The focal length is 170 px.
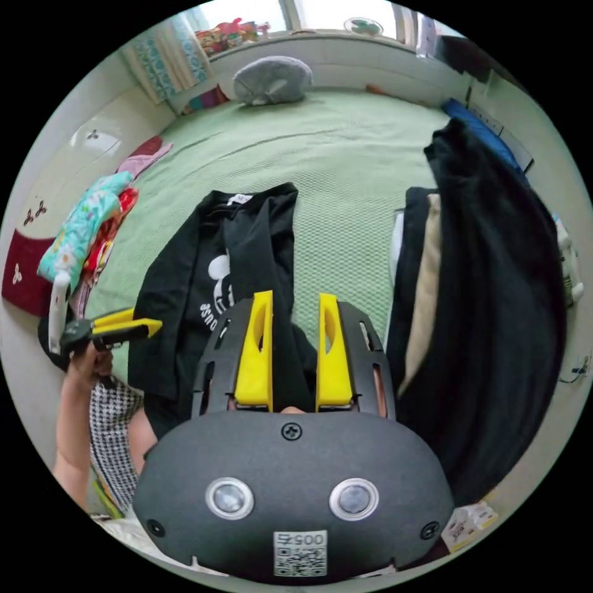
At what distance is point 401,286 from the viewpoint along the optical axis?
0.216 m

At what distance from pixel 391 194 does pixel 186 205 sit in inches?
20.63

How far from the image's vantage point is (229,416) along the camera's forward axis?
47 millimetres

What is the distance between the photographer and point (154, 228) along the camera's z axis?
39.0 cm

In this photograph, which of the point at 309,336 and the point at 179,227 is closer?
the point at 309,336

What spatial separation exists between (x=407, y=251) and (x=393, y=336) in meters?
0.125

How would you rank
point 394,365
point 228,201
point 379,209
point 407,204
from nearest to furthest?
point 394,365 → point 407,204 → point 379,209 → point 228,201

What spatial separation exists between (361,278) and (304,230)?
0.136m

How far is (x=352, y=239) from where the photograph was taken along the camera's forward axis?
0.285m

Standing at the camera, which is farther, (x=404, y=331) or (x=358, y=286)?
(x=358, y=286)

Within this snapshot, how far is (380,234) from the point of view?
0.912ft

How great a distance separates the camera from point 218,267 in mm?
308

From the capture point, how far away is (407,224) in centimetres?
22.3

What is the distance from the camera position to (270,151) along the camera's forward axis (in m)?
0.399

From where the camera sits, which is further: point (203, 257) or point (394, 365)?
point (203, 257)

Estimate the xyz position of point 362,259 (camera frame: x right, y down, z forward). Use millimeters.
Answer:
(108, -66, 272)

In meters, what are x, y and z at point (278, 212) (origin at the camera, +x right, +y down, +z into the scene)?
(-0.038, -0.170, 0.311)

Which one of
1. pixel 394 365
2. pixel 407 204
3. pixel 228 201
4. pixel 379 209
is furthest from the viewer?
pixel 228 201

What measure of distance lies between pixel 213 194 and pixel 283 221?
8.87 inches

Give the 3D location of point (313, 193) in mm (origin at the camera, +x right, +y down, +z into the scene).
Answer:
(33, -229, 331)

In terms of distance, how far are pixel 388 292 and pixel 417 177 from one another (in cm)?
33.1

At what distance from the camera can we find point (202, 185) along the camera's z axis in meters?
0.400

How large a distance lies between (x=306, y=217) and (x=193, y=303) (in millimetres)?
275
